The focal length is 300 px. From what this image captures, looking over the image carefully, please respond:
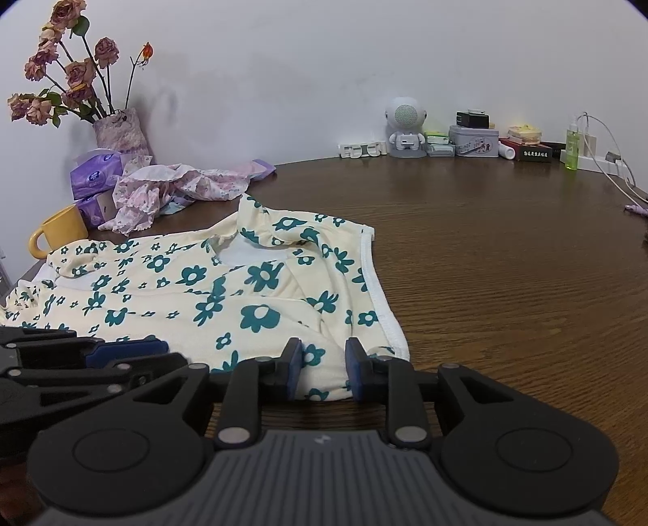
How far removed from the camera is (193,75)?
57.2cm

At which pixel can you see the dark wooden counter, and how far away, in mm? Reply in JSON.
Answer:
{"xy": [506, 263], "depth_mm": 235}

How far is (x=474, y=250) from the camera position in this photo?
0.849 feet

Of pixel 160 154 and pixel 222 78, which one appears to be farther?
pixel 160 154

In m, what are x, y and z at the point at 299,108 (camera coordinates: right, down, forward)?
(-0.056, -0.379, 0.620)

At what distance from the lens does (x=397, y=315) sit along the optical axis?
8.00 inches

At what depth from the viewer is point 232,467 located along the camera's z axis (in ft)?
0.154

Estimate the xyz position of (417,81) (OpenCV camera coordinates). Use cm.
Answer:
(21.2, -43.7, 56.2)

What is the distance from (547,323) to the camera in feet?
0.554

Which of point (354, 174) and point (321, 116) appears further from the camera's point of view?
point (321, 116)

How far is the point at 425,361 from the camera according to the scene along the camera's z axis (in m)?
0.167

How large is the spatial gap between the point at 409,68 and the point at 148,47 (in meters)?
0.581

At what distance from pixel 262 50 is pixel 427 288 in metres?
0.650

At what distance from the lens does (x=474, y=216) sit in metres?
0.321

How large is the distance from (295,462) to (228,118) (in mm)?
749

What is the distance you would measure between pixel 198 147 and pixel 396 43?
0.539m

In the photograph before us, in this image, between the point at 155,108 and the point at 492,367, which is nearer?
the point at 492,367

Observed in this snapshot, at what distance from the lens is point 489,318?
0.186 meters
